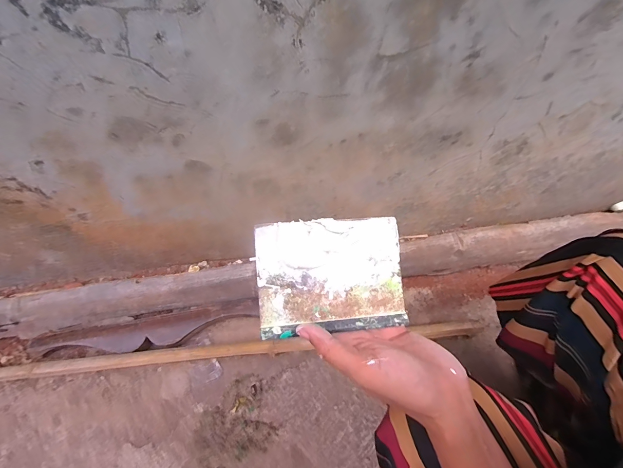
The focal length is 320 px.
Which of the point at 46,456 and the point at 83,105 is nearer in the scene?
the point at 83,105

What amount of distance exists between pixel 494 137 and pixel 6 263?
2.613 feet

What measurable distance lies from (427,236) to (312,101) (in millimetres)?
439

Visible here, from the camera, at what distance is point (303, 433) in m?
0.55

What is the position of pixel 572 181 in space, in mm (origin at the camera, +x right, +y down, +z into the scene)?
(490, -99, 593)

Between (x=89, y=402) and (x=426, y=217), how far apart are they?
705mm

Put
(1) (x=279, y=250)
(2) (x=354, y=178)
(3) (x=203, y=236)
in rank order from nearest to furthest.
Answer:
(1) (x=279, y=250) → (2) (x=354, y=178) → (3) (x=203, y=236)

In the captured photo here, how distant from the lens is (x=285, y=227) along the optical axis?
250mm

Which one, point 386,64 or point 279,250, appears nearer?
point 279,250

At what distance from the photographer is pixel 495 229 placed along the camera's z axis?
2.216ft

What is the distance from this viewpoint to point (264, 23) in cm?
27.5

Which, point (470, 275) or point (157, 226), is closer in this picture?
point (157, 226)

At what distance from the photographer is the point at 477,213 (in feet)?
2.08

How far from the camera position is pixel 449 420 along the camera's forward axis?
203 millimetres

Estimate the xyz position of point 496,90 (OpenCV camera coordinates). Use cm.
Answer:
(22.1, -17.1, 37.7)

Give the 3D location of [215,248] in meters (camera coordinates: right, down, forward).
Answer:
(-0.179, 0.026, 0.593)

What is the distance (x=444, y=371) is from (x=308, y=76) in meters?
0.29

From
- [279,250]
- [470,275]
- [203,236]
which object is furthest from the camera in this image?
[470,275]

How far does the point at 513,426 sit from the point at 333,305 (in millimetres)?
209

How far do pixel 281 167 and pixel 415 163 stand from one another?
7.99 inches

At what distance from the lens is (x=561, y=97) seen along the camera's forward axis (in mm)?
404

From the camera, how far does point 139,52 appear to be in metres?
0.28

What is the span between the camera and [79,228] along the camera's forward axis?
481 mm
